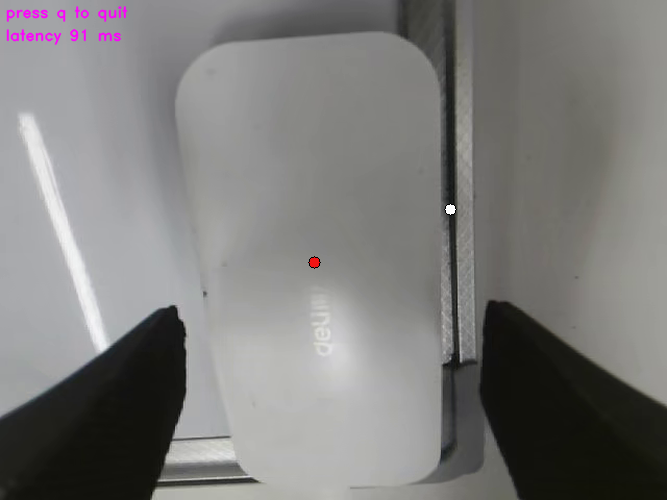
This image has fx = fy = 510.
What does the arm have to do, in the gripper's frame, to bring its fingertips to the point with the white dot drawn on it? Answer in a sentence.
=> You'd move 1.5 inches to the right, 0.5 inches up and 1.9 inches forward.
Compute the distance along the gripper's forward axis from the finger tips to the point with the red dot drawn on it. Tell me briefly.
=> Roughly 0.9 inches ahead of the tips.
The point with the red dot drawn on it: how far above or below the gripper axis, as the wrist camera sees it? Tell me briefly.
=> 0.3 inches up relative to the gripper axis.
